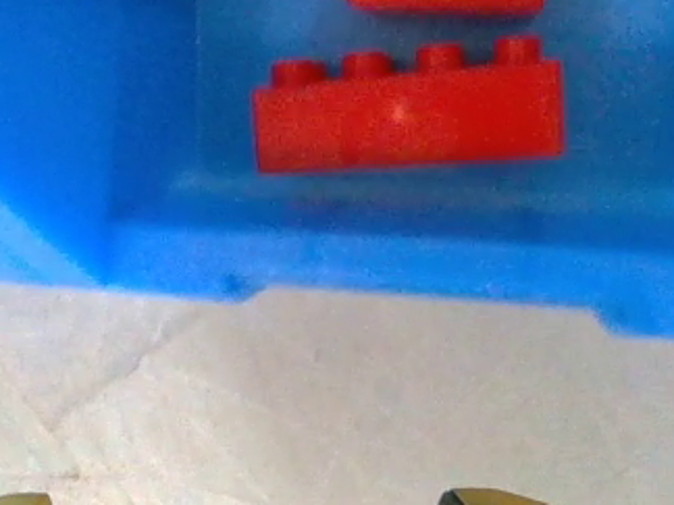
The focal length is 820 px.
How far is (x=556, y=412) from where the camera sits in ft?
0.703

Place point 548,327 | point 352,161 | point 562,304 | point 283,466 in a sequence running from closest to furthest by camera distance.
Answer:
point 562,304
point 352,161
point 548,327
point 283,466

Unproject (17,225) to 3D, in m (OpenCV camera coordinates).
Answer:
(-0.056, -0.005, 0.137)

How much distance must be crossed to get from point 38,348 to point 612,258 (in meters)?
0.166

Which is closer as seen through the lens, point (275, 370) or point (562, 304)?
point (562, 304)

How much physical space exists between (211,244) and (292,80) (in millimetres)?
42

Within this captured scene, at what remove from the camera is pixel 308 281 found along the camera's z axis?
0.528 feet

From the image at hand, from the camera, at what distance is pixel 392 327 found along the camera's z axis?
0.218 meters

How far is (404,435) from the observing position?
22.3 centimetres

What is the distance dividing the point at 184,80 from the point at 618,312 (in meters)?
0.114

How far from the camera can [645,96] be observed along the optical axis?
0.637ft

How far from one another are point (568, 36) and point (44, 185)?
12.4cm

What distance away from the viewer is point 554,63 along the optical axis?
16.6 cm

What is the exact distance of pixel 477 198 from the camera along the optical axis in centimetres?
19.7

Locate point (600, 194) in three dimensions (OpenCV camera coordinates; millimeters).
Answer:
(60, -14, 199)

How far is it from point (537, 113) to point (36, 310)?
15.3 centimetres

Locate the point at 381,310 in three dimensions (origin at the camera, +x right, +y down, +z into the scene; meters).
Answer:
(0.011, 0.015, 0.217)

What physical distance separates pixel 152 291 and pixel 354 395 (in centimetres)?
7.7

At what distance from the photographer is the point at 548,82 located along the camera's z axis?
0.166 metres

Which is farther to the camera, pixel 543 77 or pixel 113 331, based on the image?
pixel 113 331

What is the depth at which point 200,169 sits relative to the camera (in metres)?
0.212

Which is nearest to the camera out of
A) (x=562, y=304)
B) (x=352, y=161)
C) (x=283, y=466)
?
(x=562, y=304)

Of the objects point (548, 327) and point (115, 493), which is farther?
point (115, 493)
